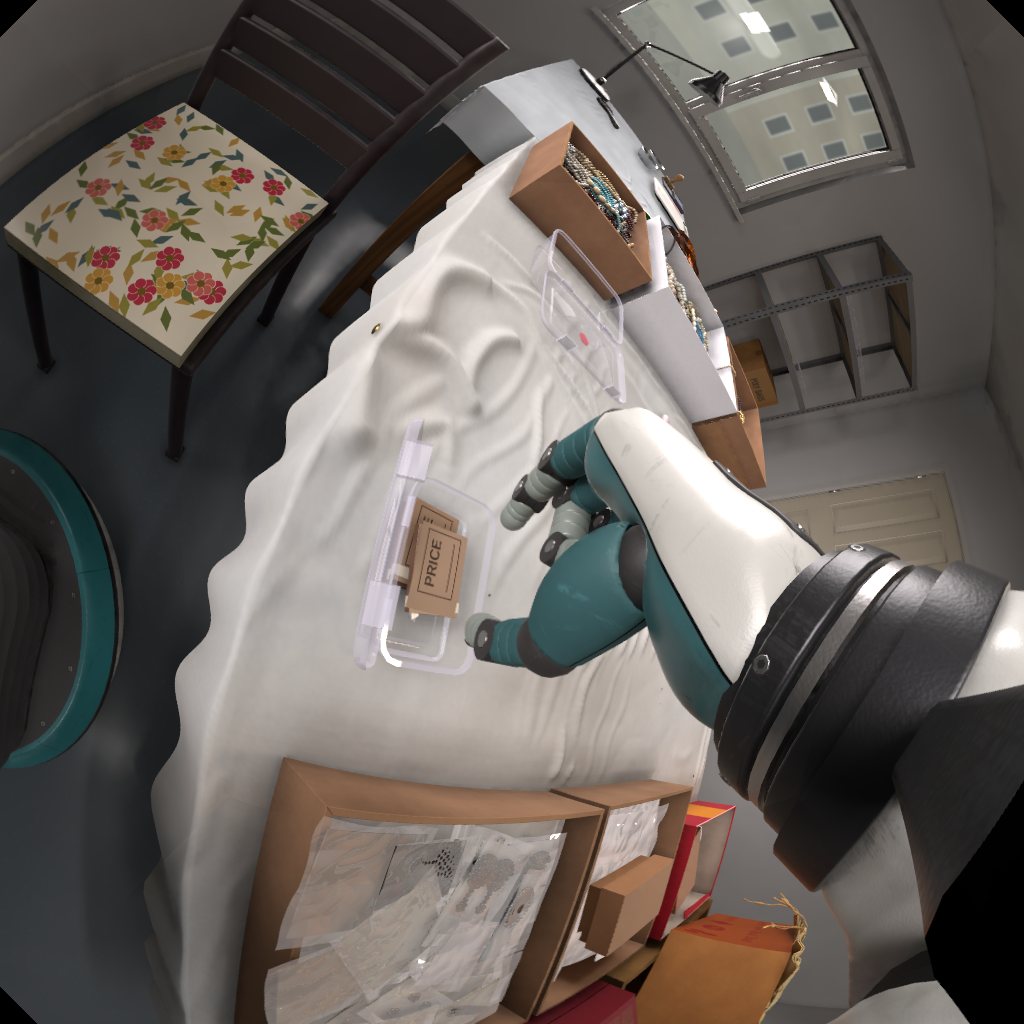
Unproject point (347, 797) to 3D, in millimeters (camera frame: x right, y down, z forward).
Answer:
(-73, 127, 148)

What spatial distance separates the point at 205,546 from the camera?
729mm

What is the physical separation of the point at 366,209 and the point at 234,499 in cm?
106.2

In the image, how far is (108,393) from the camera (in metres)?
0.57

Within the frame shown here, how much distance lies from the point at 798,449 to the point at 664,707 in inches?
129.67

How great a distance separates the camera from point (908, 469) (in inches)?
82.72

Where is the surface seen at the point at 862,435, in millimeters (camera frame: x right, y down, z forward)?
(2764, -603, 2473)

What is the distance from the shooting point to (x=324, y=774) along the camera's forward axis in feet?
0.55

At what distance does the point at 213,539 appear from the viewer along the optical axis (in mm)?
745

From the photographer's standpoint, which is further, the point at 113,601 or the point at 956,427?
the point at 956,427

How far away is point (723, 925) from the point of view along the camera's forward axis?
0.35 metres

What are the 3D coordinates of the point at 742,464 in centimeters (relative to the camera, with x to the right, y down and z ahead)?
(44.6, -9.2, 72.8)

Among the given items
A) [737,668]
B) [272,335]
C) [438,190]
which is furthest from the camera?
[272,335]

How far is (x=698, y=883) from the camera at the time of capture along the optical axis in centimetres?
46.1

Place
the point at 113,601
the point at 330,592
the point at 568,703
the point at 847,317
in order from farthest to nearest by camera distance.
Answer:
the point at 847,317
the point at 113,601
the point at 568,703
the point at 330,592

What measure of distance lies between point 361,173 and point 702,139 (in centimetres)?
207.8

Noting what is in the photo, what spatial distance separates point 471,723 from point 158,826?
231mm

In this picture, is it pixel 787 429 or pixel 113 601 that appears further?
pixel 787 429

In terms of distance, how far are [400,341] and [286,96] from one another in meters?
0.62

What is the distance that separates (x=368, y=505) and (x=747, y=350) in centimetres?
287.2

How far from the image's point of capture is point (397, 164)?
4.036 feet

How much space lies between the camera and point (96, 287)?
0.897 ft

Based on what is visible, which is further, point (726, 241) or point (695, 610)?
point (726, 241)
